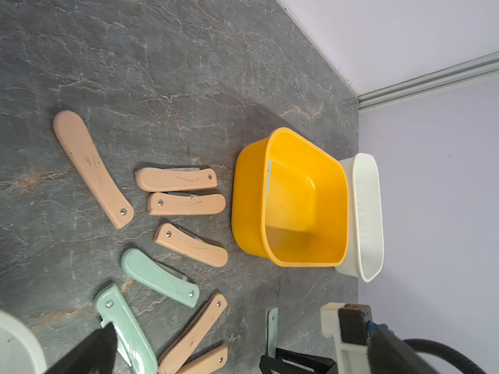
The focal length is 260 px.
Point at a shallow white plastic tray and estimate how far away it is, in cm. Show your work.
Location: (357, 255)
Endpoints: (358, 277), (363, 153)
Size in pixels = √((363 − 358)² + (277 − 153)²) = 124 px
Physical size ≈ 24.1 cm
Distance from the camera = focal length × physical size / size in pixels = 260 × 24.1 / 124 = 50.5 cm
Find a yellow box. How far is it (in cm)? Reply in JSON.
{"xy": [290, 189], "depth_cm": 44.7}
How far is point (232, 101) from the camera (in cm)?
35.8
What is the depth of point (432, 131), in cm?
66.1
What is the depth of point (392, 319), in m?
0.667
